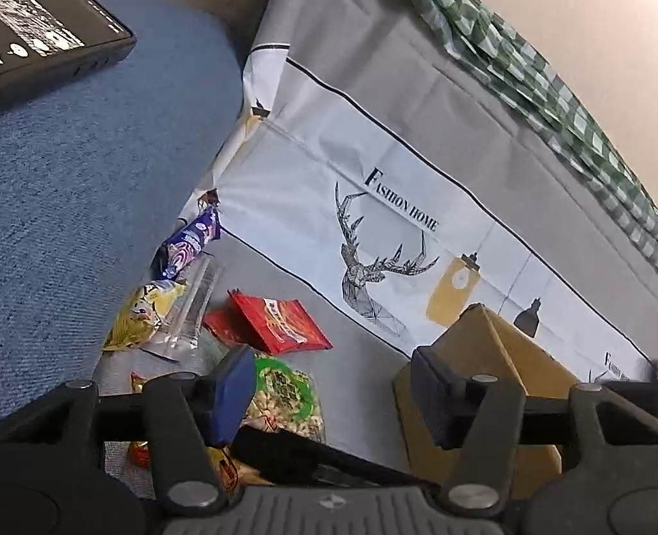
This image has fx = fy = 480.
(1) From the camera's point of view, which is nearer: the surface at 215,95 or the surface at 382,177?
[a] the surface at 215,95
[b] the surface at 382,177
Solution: a
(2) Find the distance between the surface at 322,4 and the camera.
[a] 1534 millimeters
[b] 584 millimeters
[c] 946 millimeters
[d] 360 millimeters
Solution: b
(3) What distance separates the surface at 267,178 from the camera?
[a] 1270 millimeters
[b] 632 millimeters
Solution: b
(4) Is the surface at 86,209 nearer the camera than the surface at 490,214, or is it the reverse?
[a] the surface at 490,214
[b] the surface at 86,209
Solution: b
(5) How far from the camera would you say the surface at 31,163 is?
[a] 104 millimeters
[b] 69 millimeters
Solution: a
